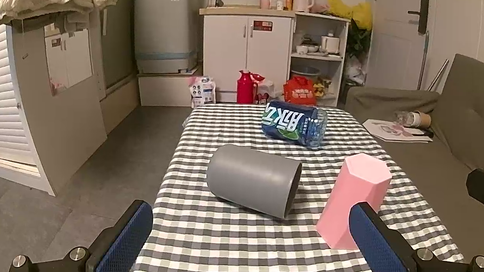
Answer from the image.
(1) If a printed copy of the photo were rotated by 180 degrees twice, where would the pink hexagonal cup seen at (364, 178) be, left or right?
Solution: right
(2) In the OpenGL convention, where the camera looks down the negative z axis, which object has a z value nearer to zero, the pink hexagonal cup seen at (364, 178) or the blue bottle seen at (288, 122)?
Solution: the pink hexagonal cup
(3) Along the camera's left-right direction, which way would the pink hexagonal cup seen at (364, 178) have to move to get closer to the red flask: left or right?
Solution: left
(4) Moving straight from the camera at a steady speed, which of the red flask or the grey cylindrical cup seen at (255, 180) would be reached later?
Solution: the red flask
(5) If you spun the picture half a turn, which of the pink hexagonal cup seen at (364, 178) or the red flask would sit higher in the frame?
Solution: the pink hexagonal cup
